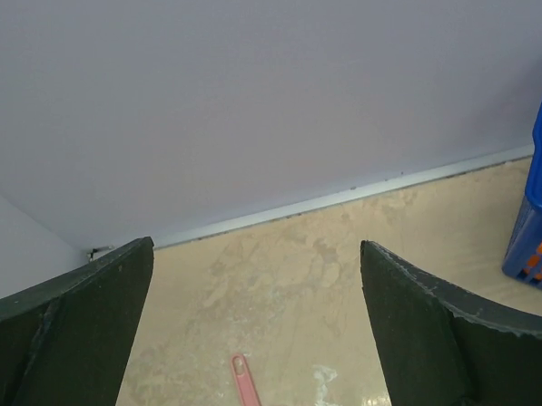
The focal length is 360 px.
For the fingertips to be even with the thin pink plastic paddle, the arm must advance 4.6 cm.
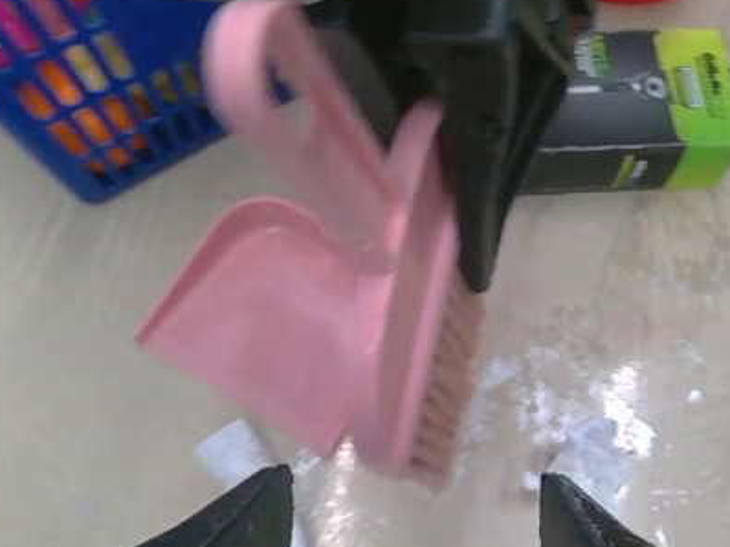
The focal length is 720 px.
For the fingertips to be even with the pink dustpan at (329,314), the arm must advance 26.2 cm.
